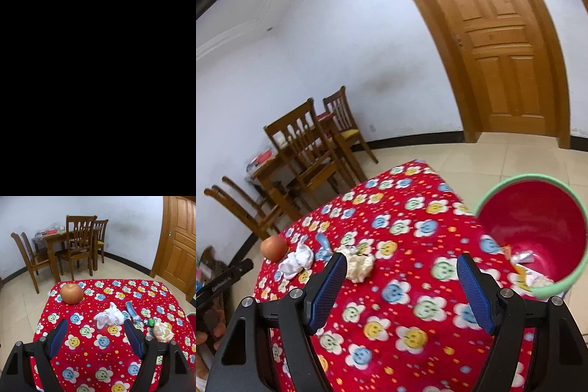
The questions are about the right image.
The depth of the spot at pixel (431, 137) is 1817 millimeters.
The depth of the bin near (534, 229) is 362 millimeters.
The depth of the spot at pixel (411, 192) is 392 millimeters.
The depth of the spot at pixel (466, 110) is 1390 millimeters.
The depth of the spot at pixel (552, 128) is 1108 millimeters.
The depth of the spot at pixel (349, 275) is 249 millimeters.
